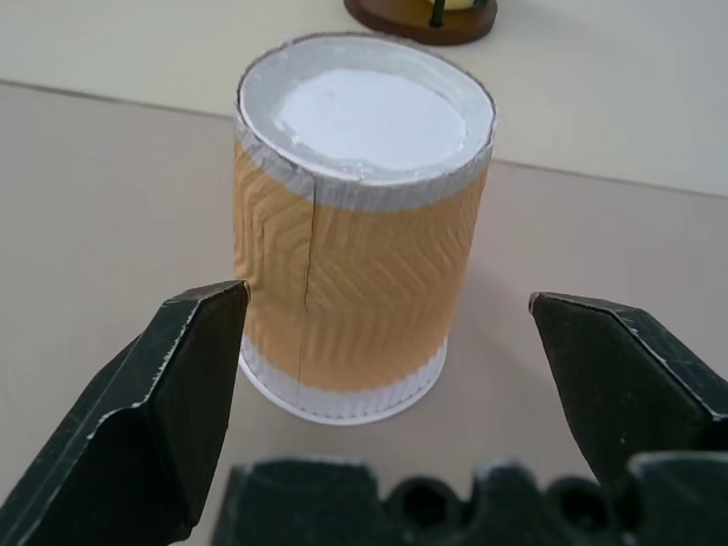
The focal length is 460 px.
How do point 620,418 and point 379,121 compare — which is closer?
point 620,418

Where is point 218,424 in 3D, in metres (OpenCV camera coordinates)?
(-0.024, 0.025, 0.077)

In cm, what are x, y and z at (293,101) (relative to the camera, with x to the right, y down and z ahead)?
(-1.6, -3.9, 10.5)

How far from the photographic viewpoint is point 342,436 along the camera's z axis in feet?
0.415

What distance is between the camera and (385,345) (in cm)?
11.5

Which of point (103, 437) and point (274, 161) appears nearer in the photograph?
point (103, 437)

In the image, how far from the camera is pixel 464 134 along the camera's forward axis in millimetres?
104

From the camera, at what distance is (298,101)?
0.105 meters

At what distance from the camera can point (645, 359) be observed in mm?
68

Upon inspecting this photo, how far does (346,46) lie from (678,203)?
0.572 feet

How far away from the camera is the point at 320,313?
0.349 ft

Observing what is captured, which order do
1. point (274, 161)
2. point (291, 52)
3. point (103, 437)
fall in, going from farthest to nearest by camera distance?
point (291, 52)
point (274, 161)
point (103, 437)

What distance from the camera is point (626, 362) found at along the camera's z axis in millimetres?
71

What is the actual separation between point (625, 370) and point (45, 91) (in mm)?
259

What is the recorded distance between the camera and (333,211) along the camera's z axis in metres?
0.092

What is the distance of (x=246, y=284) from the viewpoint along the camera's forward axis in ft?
0.337

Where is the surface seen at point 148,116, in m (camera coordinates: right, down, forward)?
(-0.099, -0.072, 0.209)

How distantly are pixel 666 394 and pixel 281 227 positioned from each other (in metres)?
0.073

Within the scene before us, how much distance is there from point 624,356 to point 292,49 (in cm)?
9.9

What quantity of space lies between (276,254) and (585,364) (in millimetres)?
65

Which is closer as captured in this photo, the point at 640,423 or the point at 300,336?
the point at 640,423

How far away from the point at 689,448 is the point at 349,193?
0.066 m

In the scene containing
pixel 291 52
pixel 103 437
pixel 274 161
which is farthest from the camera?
pixel 291 52
